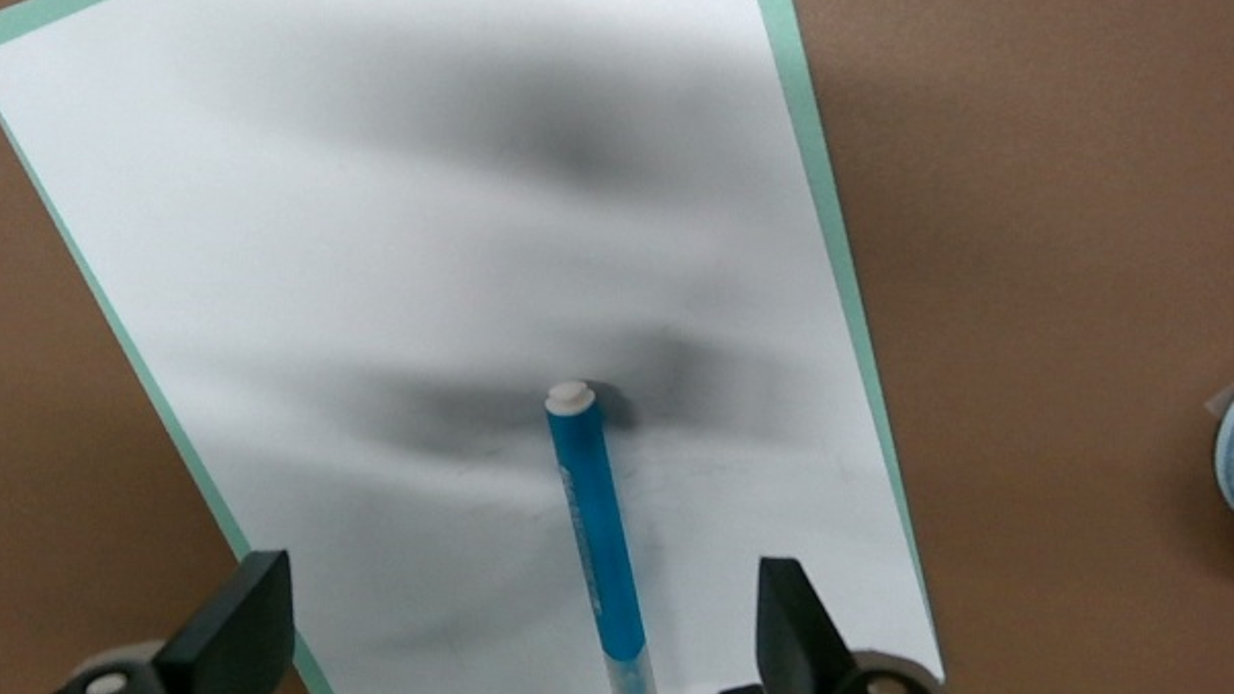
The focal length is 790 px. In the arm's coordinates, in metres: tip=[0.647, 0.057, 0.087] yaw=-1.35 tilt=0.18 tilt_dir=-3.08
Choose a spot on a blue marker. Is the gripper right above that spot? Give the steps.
Blue marker: pixel (571, 406)
Spot straight below the gripper: (552, 414)
Gap right in the picture ≈ 0.006 m
Gap up in the picture ≈ 0.003 m
Picture right, in the arm's axes = (cos(yaw), sin(yaw)) = (cos(-1.35), sin(-1.35)) = (0.219, -0.976)
Picture up, in the arm's axes = (-sin(yaw), cos(yaw)) = (0.976, 0.219)
Move = gap right × picture right + gap up × picture up = 0.006 × (0.219, -0.976) + 0.003 × (0.976, 0.219) = (0.004, -0.005) m
Target = tip + move = (0.647, 0.057) + (0.004, -0.005) = (0.651, 0.052) m
Length of the move = √(0.004² + (-0.005)²) = 0.006 m
Lined up (within 0.02 m)? 0.006 < 0.02, so yes
